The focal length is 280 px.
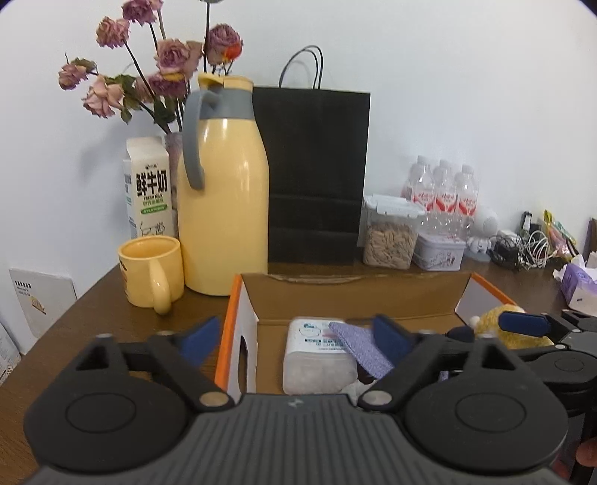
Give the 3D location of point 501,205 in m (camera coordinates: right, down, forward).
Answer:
(0.574, -0.123, 0.623)

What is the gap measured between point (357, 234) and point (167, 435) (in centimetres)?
50.4

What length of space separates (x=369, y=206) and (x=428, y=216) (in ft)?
0.60

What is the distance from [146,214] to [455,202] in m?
0.65

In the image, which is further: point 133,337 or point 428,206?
point 428,206

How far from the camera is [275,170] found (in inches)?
19.33

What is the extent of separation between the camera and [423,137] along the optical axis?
1.858 feet

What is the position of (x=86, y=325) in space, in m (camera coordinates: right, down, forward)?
(-0.283, 0.103, 0.287)

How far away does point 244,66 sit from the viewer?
0.50 metres

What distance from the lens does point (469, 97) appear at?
524 mm

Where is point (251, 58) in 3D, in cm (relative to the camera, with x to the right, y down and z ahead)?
(-9.8, -41.6, 49.7)

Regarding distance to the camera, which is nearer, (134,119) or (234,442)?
(234,442)

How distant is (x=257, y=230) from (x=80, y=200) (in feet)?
1.91

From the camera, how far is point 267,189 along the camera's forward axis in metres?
0.41

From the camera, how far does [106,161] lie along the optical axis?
22.14 inches

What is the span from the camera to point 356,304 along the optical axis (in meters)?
0.34

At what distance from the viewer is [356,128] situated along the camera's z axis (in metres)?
0.45

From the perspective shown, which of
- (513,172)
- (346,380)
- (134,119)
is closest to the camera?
(346,380)

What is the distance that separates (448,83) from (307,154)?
421 mm

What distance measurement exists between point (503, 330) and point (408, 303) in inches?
6.29

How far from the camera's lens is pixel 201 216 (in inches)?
14.06

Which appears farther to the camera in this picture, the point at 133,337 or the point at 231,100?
the point at 231,100

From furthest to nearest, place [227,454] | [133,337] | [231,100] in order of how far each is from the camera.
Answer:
[231,100] → [133,337] → [227,454]
